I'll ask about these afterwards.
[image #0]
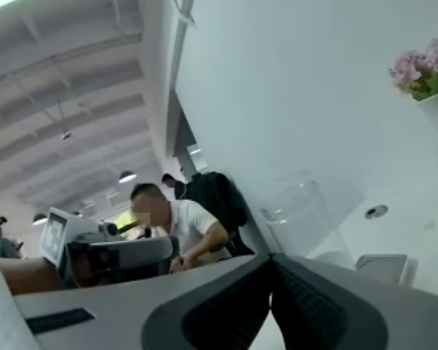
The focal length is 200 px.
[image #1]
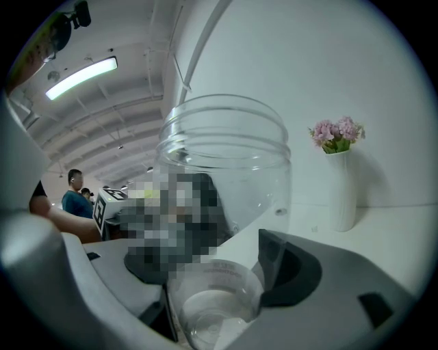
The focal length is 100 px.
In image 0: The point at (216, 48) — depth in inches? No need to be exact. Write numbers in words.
forty inches
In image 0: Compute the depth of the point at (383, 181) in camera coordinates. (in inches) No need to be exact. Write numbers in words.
eighteen inches
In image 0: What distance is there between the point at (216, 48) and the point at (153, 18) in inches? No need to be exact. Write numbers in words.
fifty-two inches
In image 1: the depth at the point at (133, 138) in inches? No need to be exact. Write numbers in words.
one hundred seventeen inches
